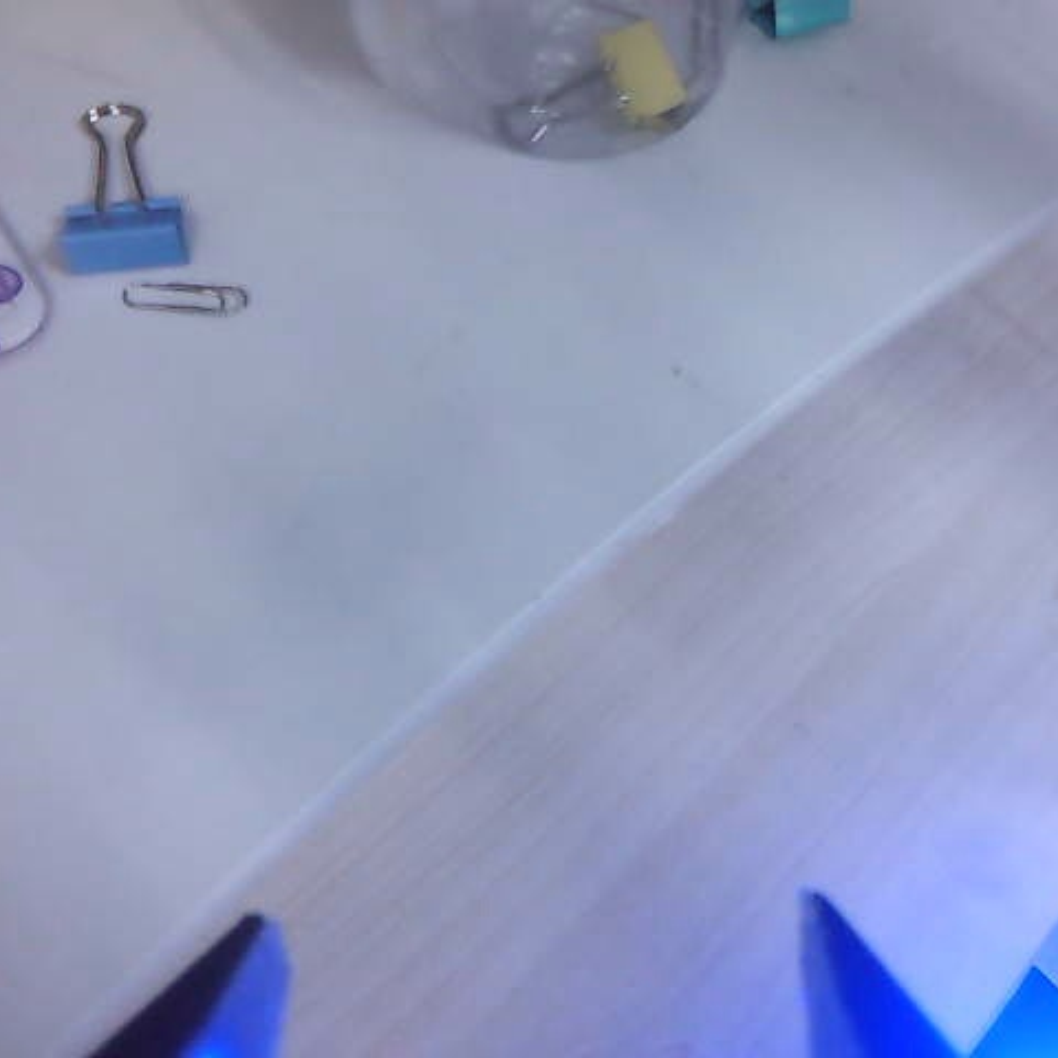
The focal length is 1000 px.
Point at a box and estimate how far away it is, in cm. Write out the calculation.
Pixel: (541, 69)
Endpoints: (380, 80), (721, 80)
Size in the image = 721 - 380 = 341 px
Real size ≈ 9.6 cm
Distance = focal length × real size / size in the image = 1000 × 9.6 / 341 = 28.2 cm
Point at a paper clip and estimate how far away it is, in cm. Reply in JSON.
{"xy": [188, 294], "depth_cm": 23.9}
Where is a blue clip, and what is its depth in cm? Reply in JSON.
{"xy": [126, 223], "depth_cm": 23.6}
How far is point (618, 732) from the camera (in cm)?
27.8
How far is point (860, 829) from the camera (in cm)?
28.0
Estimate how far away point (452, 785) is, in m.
0.266
